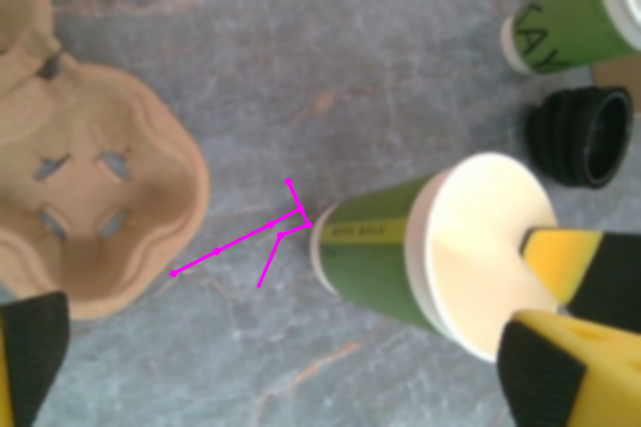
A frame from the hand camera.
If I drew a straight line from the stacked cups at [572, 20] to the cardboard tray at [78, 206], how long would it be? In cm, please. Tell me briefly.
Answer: Just about 39.1 cm.
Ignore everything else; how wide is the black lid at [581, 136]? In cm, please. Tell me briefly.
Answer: Just about 8.7 cm.
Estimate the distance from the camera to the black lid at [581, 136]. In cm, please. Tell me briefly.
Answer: Depth: 36.9 cm.
